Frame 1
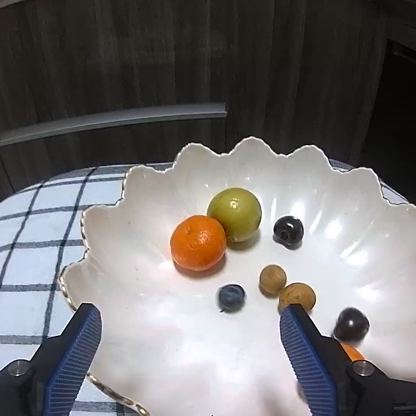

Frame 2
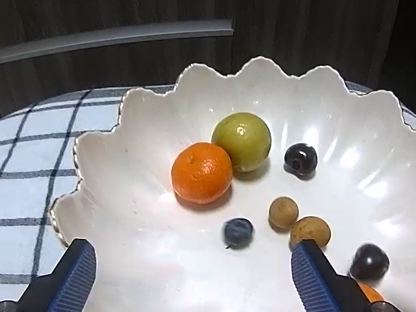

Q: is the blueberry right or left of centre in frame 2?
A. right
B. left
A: A.
